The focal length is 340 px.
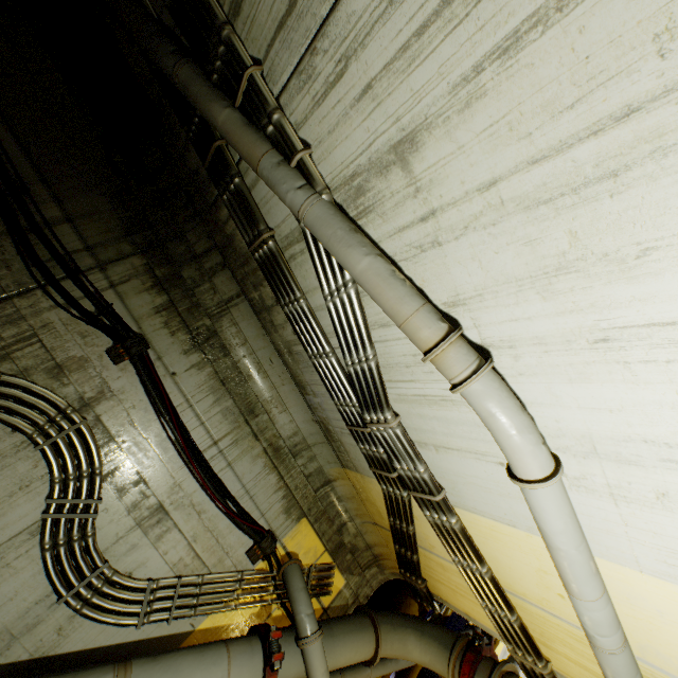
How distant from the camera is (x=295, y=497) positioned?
15.8 feet

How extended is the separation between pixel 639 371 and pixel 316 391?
315cm

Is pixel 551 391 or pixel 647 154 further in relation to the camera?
pixel 551 391

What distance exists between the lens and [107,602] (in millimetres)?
3461

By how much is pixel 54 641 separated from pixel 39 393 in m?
2.39

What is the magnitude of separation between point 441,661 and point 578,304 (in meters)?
5.13

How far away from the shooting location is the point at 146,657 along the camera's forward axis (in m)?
3.28

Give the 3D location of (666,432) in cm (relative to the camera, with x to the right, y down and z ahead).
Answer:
(160, 46, 165)

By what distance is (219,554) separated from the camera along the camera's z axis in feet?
13.7

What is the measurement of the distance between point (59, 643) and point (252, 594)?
1911 mm

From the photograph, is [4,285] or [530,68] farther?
[4,285]

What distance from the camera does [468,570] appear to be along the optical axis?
345 centimetres

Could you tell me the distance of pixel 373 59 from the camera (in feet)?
5.74

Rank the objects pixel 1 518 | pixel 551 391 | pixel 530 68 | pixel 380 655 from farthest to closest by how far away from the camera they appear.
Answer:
pixel 380 655 > pixel 1 518 > pixel 551 391 > pixel 530 68

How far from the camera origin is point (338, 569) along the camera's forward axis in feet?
16.7

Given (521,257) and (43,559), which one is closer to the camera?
(521,257)

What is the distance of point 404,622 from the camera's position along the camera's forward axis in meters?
4.72

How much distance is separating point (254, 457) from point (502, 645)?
23.3 ft

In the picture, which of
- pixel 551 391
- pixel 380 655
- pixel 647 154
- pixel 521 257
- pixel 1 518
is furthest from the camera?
pixel 380 655

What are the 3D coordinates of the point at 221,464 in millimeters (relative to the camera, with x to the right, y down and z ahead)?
(-1486, 1594, 4305)

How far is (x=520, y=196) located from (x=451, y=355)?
35.8 inches

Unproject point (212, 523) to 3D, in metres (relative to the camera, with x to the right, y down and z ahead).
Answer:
(-1.56, 2.27, 4.17)

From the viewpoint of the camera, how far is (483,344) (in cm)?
214
